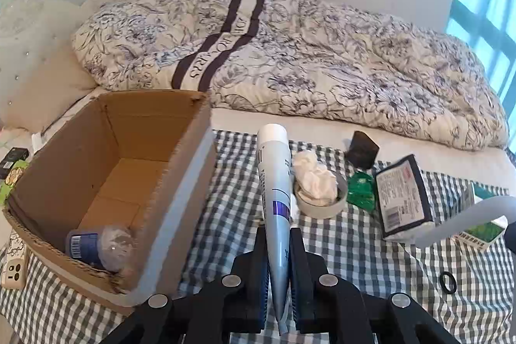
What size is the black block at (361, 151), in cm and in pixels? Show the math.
True span ≈ 6.6 cm
Edges: (354, 168), (369, 137)
Span in the image = sqrt((369 - 354)^2 + (168 - 137)^2) = 34 px
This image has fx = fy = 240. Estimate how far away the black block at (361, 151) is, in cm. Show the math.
Depth = focal length * true span / span in the image = 240 * 6.6 / 34 = 46.6 cm
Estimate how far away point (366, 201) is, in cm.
36.6
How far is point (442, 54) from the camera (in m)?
0.581
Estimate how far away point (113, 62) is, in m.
0.598
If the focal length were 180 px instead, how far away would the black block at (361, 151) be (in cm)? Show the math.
Depth = focal length * true span / span in the image = 180 * 6.6 / 34 = 34.9 cm
